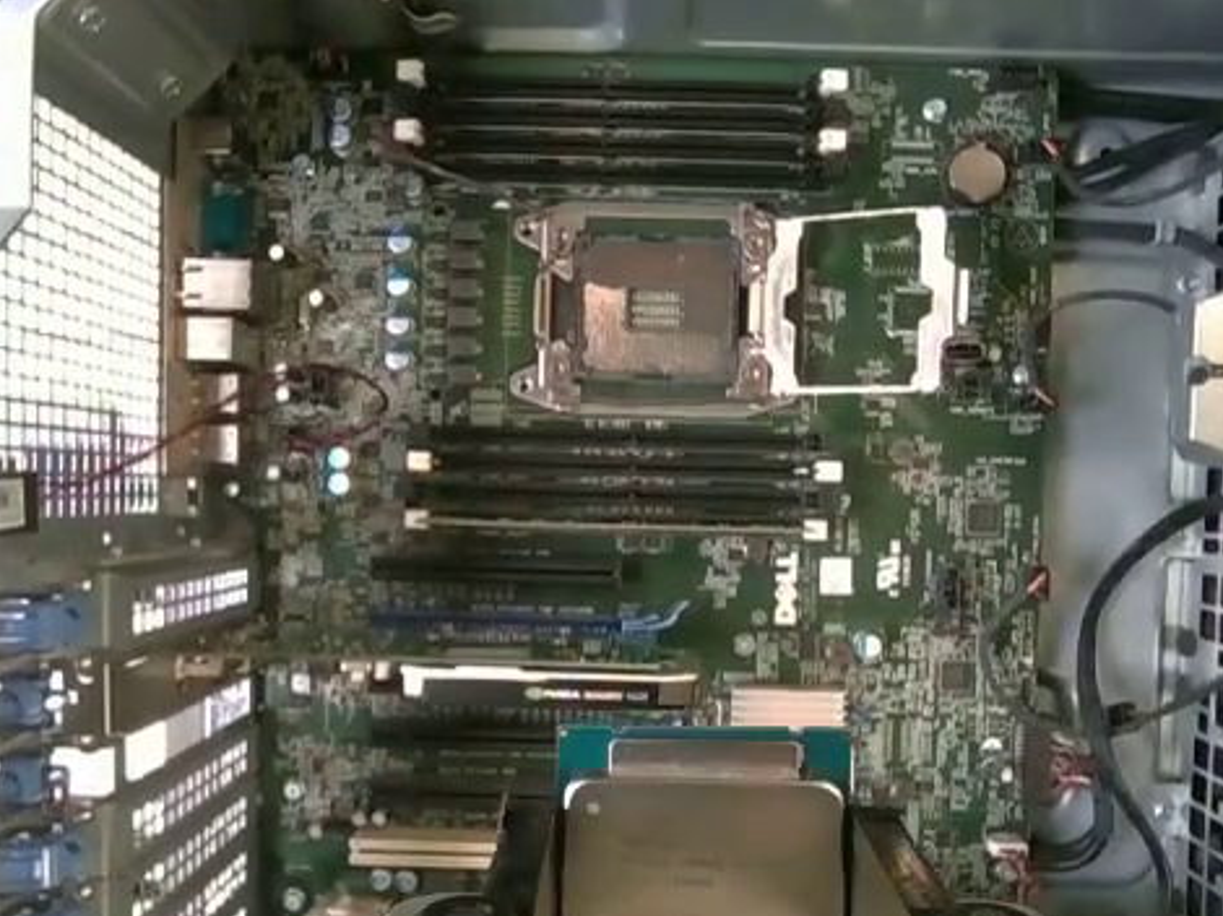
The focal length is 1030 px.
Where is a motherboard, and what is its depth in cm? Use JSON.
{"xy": [641, 412], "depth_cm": 37.4}
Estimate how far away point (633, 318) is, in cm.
37.2
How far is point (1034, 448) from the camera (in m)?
0.377
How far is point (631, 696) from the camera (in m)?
0.309
